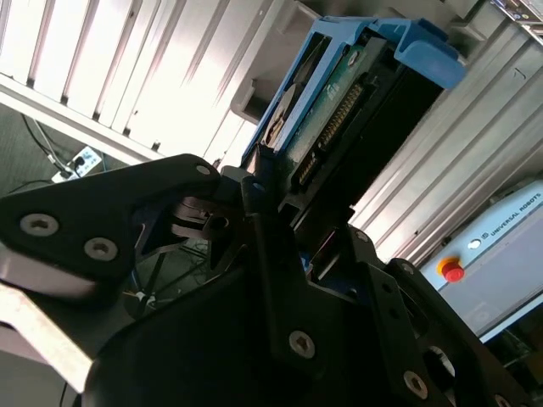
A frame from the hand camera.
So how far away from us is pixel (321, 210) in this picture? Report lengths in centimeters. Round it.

The camera is separated from pixel (321, 210) by 12 cm.

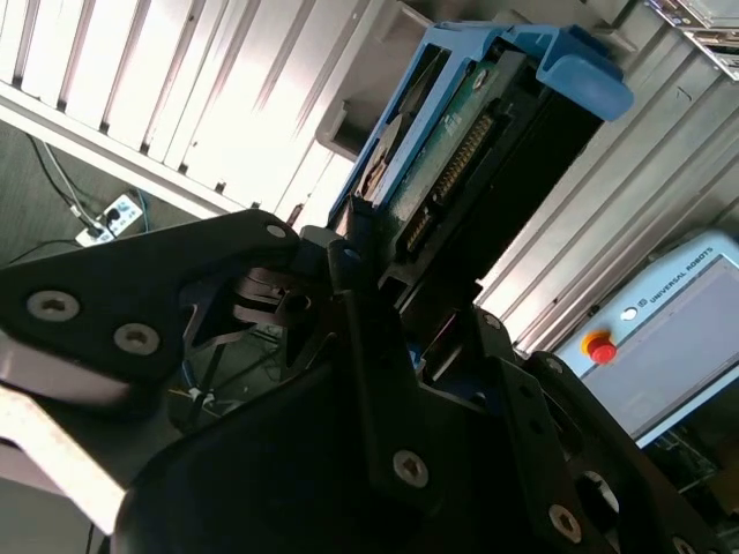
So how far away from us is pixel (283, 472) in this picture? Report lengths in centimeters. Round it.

The camera is separated from pixel (283, 472) by 6 cm.

